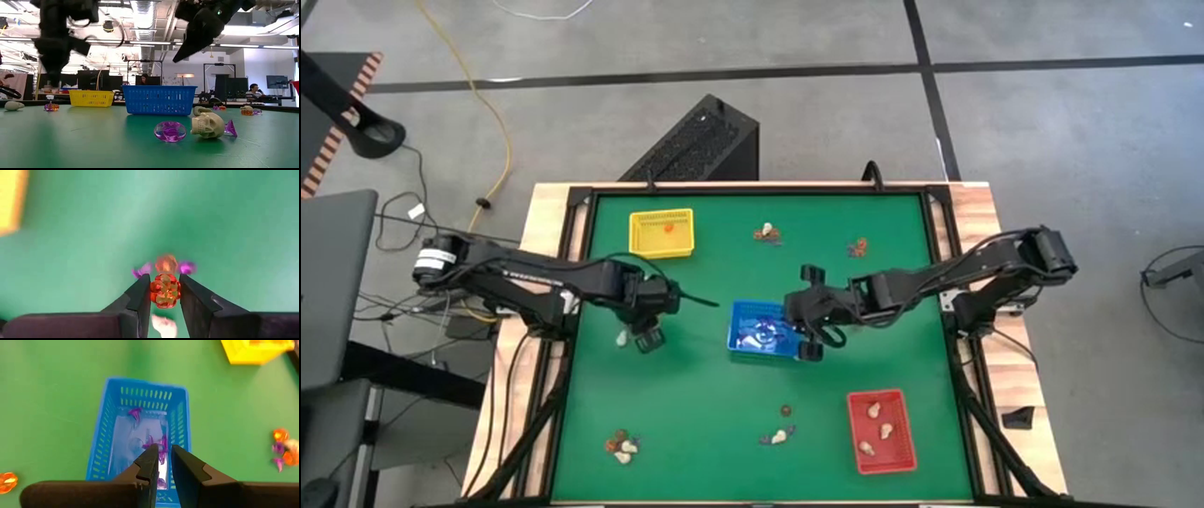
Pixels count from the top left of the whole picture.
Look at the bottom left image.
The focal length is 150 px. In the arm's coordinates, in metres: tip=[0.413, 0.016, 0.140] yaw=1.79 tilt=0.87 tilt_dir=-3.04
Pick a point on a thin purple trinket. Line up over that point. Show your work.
Thin purple trinket: at (162, 447)
Where the gripper would land: (146, 478)
Gap right in the picture ≈ 0.021 m
Gap up in the picture ≈ 0.044 m
Picture right, in the arm's axes = (cos(yaw), sin(yaw)) = (cos(1.79), sin(1.79)) = (-0.217, 0.976)
Picture up, in the arm's axes = (-sin(yaw), cos(yaw)) = (-0.976, -0.217)
Move = gap right · picture right + gap up · picture up = 0.021 · (-0.217, 0.976) + 0.044 · (-0.976, -0.217) = (-0.048, 0.011) m
New position = tip + move = (0.413, 0.016) + (-0.048, 0.011) = (0.365, 0.027) m
Distance to move = √((-0.048)² + 0.011²) = 0.049 m
Already lined up (within 0.02 m)? 0.049 ≥ 0.02, so no
